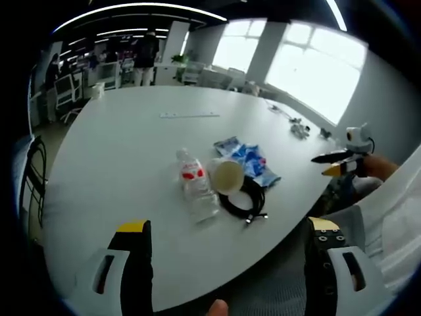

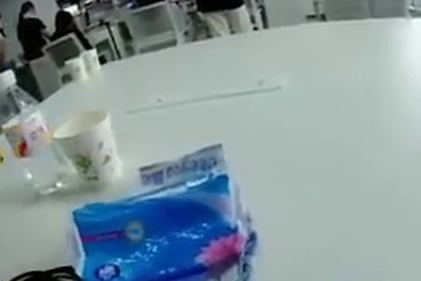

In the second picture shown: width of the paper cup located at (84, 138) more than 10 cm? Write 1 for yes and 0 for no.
0
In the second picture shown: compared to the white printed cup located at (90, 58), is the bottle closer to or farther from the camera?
Closer
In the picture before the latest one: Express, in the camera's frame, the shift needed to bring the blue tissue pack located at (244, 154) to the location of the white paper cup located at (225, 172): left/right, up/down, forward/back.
5.5 cm to the left, 4.3 cm down, 11.8 cm back
